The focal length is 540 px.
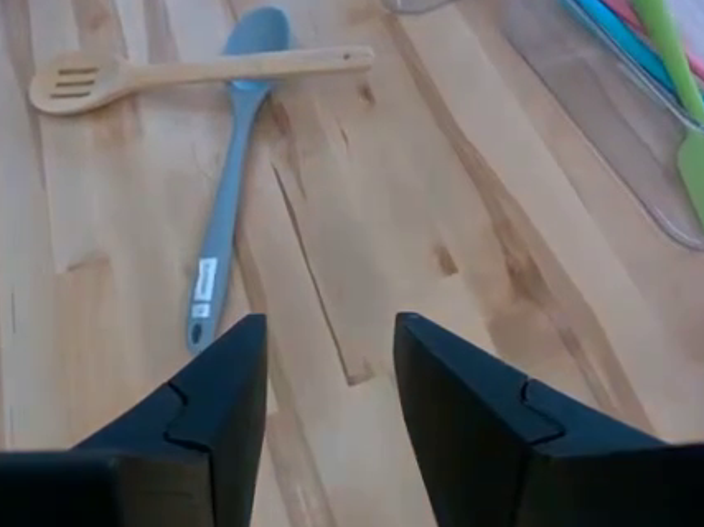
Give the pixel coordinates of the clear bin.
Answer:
[689, 155]

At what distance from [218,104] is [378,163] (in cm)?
13.9

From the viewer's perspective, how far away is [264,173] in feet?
1.251

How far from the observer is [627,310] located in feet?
1.062

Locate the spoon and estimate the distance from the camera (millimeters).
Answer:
(228, 172), 370 millimeters

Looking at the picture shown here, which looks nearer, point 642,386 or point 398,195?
point 642,386

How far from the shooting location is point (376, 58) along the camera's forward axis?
0.412 m

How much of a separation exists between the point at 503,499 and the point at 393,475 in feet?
0.806

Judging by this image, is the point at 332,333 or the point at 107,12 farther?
the point at 107,12

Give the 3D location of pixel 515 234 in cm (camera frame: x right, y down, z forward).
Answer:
(10.0, -1.8, 34.7)

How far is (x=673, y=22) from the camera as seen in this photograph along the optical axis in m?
0.375

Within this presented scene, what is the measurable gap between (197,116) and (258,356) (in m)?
0.364

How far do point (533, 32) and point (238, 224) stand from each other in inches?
10.19

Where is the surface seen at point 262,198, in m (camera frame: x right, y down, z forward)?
(-0.064, -0.046, 0.374)

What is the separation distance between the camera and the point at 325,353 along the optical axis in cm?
32.8

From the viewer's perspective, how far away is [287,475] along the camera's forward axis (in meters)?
0.304

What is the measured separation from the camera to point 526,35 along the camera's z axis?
0.406 meters

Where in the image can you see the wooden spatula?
[198, 73]

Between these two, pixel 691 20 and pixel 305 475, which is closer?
pixel 305 475

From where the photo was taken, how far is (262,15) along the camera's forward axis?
413 millimetres
